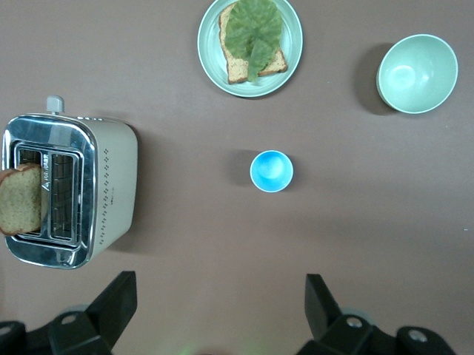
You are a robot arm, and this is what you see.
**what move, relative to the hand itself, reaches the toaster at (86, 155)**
Left 22.4cm; up 7.6cm; forward 27.8cm

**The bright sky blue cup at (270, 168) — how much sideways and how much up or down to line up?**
Right 7.4cm; up 5.0cm

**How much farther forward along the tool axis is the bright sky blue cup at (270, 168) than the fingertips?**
43.9cm

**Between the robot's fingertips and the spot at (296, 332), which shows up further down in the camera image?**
The spot at (296, 332)

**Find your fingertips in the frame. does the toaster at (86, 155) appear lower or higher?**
Higher

